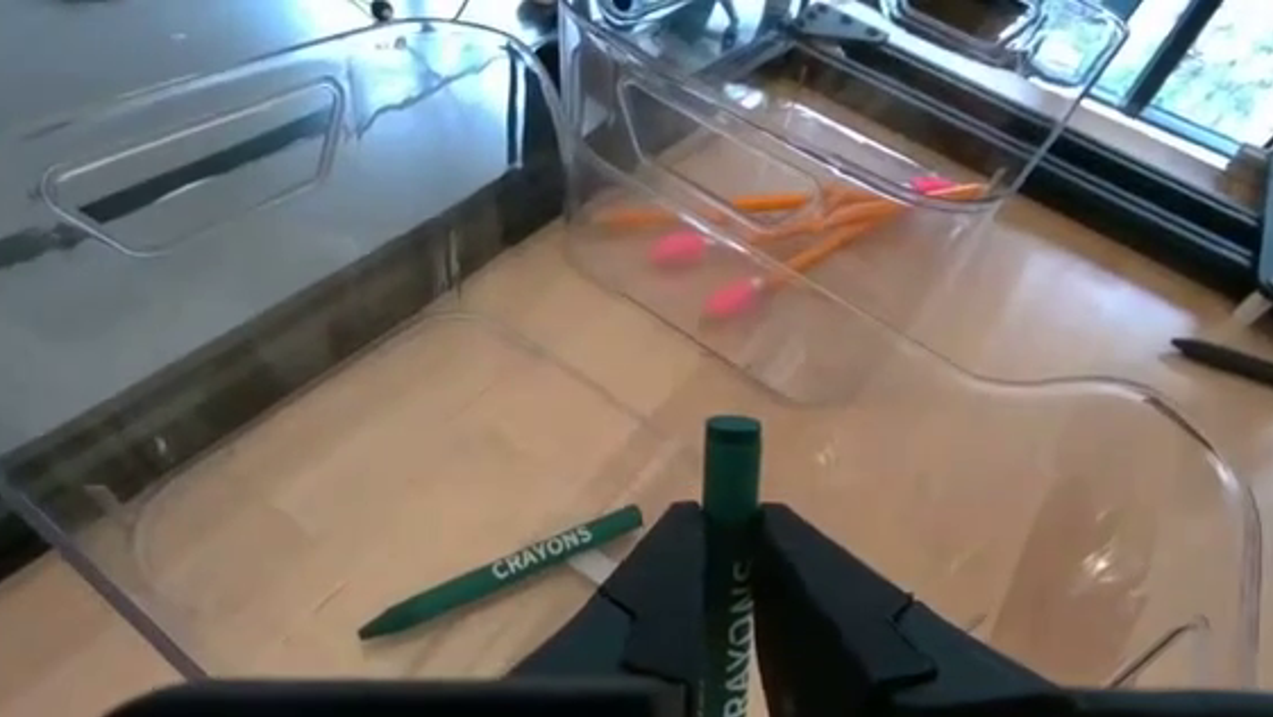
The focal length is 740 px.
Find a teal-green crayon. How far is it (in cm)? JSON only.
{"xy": [532, 559], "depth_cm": 22.6}
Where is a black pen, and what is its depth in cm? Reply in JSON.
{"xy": [1212, 355], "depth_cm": 36.6}
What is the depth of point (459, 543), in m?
0.23
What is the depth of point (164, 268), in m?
0.23
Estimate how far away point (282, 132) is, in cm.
24.3
